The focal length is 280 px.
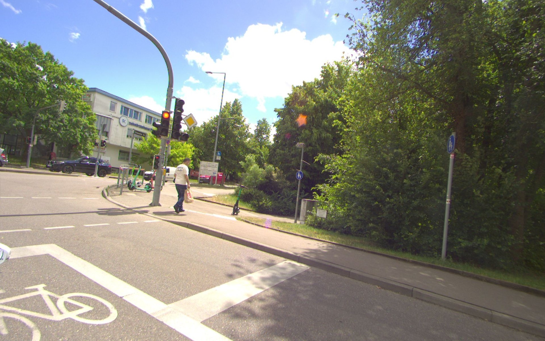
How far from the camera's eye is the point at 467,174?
7.00 m

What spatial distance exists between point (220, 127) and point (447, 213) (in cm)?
2201

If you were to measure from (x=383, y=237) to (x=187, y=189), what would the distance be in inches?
234

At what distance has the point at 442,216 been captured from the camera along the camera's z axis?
25.2 feet

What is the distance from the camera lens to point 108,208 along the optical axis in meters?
8.40

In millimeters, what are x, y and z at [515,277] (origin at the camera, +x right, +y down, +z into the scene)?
(5482, 2162, 6362)

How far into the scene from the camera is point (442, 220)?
7623 millimetres

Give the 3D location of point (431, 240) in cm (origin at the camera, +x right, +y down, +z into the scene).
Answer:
(409, 155, 726)

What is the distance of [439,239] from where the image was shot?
24.9 feet

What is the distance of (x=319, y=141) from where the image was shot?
2210 cm

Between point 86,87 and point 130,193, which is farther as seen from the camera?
point 86,87

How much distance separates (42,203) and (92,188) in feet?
17.8

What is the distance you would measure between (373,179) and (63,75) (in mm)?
34839

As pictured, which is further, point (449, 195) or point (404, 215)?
point (404, 215)

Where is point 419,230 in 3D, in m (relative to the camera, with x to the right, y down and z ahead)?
(4.15, 1.42, 7.96)

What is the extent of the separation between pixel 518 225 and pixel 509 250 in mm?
1780

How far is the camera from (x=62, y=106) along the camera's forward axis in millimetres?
24973

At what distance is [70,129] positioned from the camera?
29.5 metres

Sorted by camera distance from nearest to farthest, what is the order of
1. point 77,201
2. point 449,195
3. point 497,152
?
point 449,195 → point 497,152 → point 77,201

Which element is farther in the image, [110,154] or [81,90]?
[110,154]

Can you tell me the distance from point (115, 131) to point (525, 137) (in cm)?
4511

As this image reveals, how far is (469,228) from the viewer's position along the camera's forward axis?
7.25 m

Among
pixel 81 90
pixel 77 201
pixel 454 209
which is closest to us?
pixel 454 209
